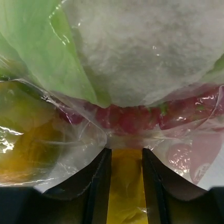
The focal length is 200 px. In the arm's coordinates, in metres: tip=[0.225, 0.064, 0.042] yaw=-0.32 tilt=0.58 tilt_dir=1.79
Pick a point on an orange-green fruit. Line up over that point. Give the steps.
Orange-green fruit: at (7, 140)
Going straight down, the gripper lands at: (126, 153)
Offset right in the image ≈ -0.055 m
Offset up in the image ≈ 0.024 m
Image right, in the arm's axes = (cos(yaw), sin(yaw)) = (cos(-0.32), sin(-0.32)) = (0.949, -0.315)
Image up, in the arm's axes = (-sin(yaw), cos(yaw)) = (0.315, 0.949)
Move = offset right · image right + offset up · image up = -0.055 · (0.949, -0.315) + 0.024 · (0.315, 0.949) = (-0.045, 0.040) m
New position = tip + move = (0.225, 0.064) + (-0.045, 0.040) = (0.180, 0.104) m
Length of the move = √((-0.045)² + 0.040²) = 0.060 m
Lined up before the move (within 0.02 m)? 0.060 ≥ 0.02, so no
